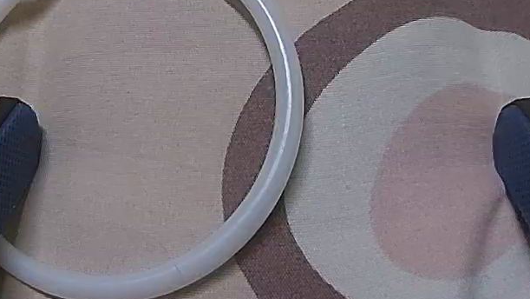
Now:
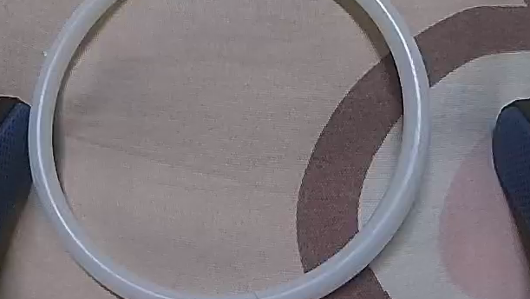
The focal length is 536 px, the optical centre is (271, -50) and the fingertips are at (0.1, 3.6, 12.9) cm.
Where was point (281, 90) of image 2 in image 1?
[201, 72]
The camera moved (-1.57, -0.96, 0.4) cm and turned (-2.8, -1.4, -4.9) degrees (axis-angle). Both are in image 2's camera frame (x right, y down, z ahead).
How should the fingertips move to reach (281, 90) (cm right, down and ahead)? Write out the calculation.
In image 1: (201, 72)
Lens distortion: small
With the camera's turn undone = (201, 72) rotated by (2.8, 1.4, 4.9) degrees = (206, 39)
Disparity in x = 206 - 281 = -75 px
Pixels from centre = 206 - 271 = -65 px
Depth = (focal length * move right - pixels from centre * move ahead) / disparity = (536 * (-1.57) - (-65) * 0.4) / (-75) = (-841.52 - (-26)) / (-75) = -815.52 / (-75) = 10.9 cm
Right of the camera = (x - centre x) * depth / focal length = (281 - 271) * 10.9 / 536 = 0.2 cm
Down from the camera = (y - centre y) * depth / focal length = (90 - (-50)) * 10.9 / 536 = 2.8 cm
From the fingertips = (right, down, depth) - fingertips = (0.2, 2.8, 10.9) - (0.1, 3.6, 12.9) = (0.1, -0.8, -2.0) cm
Is that point where the fingertips would close? maybe
